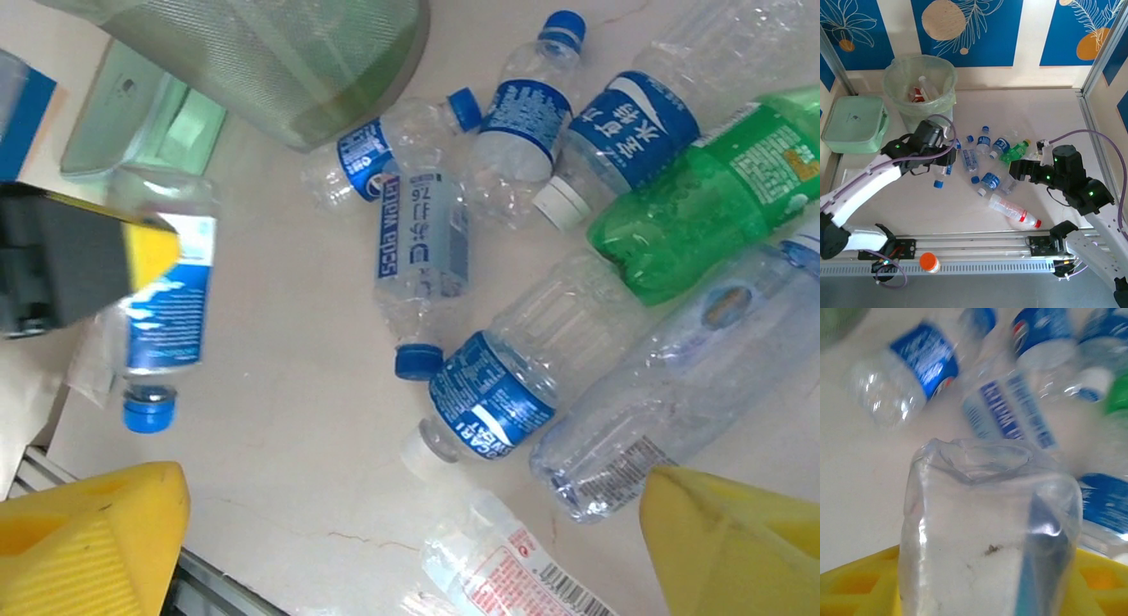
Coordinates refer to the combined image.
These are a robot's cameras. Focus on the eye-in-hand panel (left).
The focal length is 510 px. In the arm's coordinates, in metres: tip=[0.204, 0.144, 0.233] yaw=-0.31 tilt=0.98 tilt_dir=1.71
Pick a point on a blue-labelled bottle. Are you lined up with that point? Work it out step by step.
Blue-labelled bottle: at (493, 400)
Spot straight below the gripper: (619, 499)
Error right in the image ≈ -0.054 m
Error up in the image ≈ 0.050 m
Image right, in the arm's axes = (cos(yaw), sin(yaw)) = (cos(-0.31), sin(-0.31)) = (0.952, -0.305)
Image up, in the arm's axes = (-sin(yaw), cos(yaw)) = (0.305, 0.952)
Move = error right × image right + error up × image up = -0.054 × (0.952, -0.305) + 0.050 × (0.305, 0.952) = (-0.036, 0.064) m
Target = tip + move = (0.204, 0.144) + (-0.036, 0.064) = (0.168, 0.208) m
Length of the move = √((-0.036)² + 0.064²) = 0.073 m
Lined up (within 0.02 m)? 0.073 ≥ 0.02, so no
